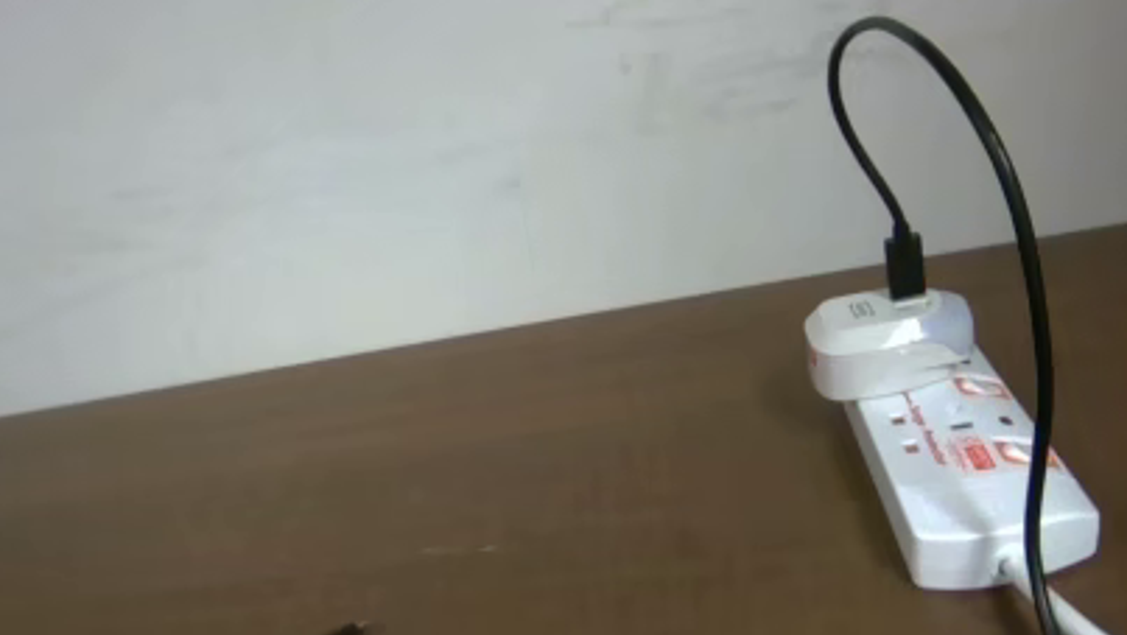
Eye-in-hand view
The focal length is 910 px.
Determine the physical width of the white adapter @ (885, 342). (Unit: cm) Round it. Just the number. 4
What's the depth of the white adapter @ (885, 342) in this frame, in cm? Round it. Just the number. 39
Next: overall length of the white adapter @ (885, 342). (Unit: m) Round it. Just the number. 0.07
